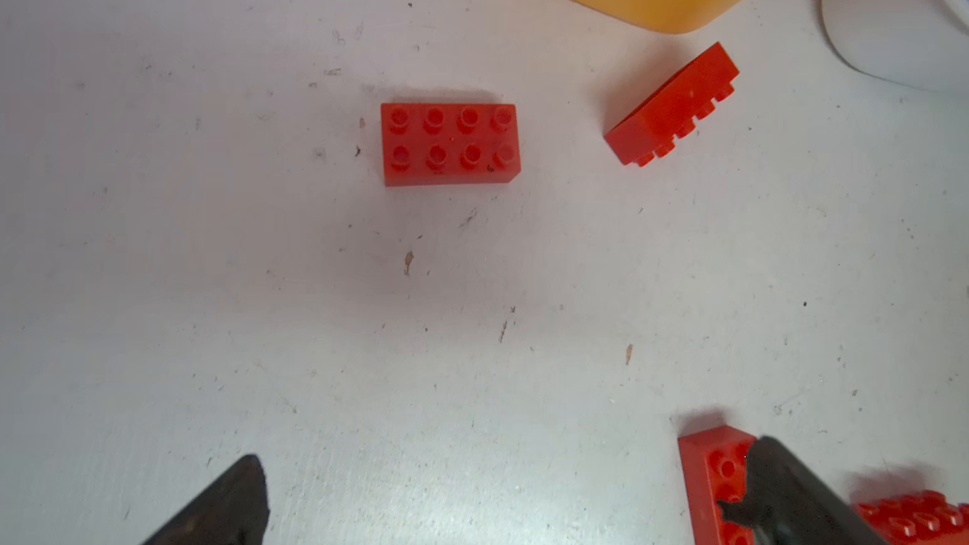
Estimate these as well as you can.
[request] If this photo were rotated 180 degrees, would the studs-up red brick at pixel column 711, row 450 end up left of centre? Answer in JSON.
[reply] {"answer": "yes"}
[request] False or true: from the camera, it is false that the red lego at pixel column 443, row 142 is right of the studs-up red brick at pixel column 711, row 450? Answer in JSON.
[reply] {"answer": "true"}
